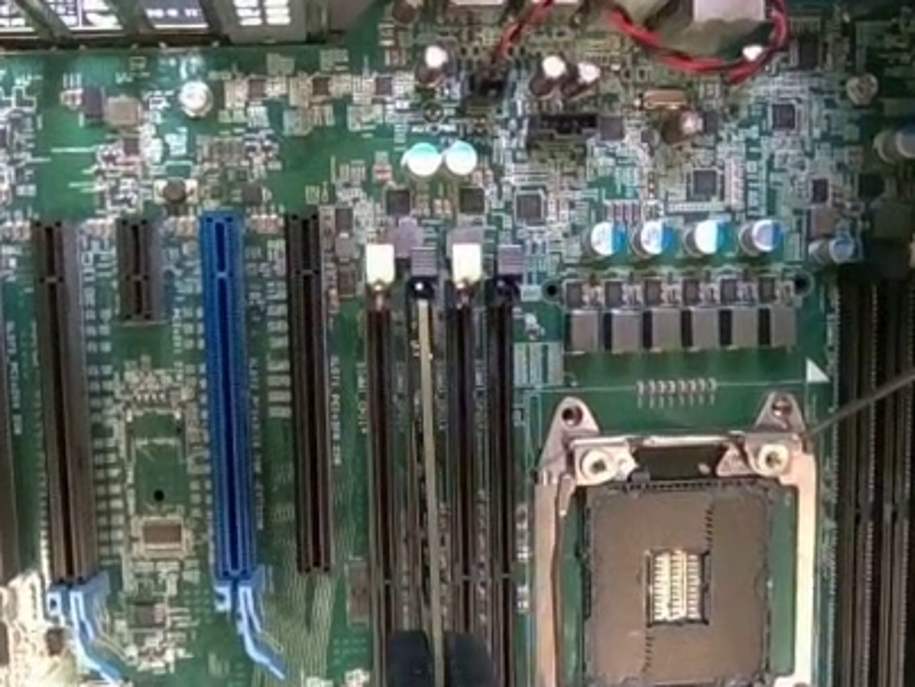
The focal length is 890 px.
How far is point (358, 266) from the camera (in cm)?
22.9
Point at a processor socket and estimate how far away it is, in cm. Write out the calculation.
Pixel: (678, 558)
Edges: (532, 572), (813, 566)
Apparent size = √((813 − 532)² + (572 − 566)²) = 281 px
Actual size ≈ 7.8 cm
Distance from the camera = focal length × actual size ÷ apparent size = 890 × 7.8 ÷ 281 = 24.7 cm
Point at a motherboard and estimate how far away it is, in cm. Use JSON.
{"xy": [164, 470], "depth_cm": 23.2}
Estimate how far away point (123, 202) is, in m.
0.225
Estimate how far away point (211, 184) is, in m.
0.226
